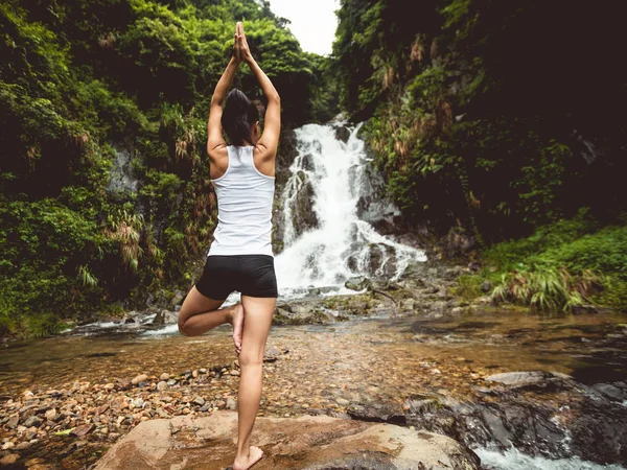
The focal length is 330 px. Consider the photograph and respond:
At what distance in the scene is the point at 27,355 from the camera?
14.6ft

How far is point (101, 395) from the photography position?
9.20ft

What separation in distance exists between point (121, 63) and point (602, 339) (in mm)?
14246

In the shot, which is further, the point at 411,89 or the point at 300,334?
the point at 411,89

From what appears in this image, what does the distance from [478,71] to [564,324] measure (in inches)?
402

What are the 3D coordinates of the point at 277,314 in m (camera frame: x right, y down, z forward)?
(-0.77, 1.71, 7.04)

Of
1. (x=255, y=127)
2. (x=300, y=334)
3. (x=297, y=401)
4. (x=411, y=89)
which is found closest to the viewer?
(x=255, y=127)

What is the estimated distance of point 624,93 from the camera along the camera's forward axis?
8.05 meters

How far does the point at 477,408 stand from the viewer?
8.08 ft

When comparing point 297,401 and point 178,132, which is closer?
point 297,401

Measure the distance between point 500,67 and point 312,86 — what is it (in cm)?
1272

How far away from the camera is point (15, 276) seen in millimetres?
6320

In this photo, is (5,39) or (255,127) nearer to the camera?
(255,127)

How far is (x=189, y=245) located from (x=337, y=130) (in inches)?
493

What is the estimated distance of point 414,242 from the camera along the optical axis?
12781 millimetres

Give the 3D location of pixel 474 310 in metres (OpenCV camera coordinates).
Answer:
(3.44, 1.62, 7.03)

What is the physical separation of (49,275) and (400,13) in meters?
17.2

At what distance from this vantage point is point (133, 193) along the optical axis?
30.6 feet

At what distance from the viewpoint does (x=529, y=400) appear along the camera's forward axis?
2.55 m

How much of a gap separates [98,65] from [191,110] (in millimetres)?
3229

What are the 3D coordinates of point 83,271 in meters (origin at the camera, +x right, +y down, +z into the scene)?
(-5.07, 0.79, 7.24)

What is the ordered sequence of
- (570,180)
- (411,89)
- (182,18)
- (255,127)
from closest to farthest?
(255,127) < (570,180) < (411,89) < (182,18)

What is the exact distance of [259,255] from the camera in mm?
1729
